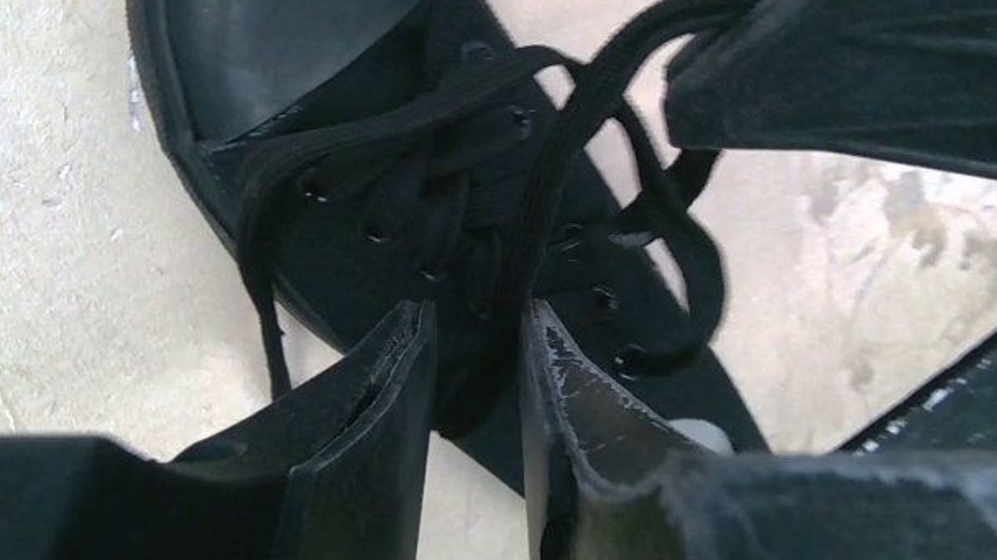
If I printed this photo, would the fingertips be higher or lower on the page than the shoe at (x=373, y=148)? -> lower
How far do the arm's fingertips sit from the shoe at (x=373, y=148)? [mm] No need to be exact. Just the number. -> 42
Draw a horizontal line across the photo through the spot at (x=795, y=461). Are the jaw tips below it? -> no
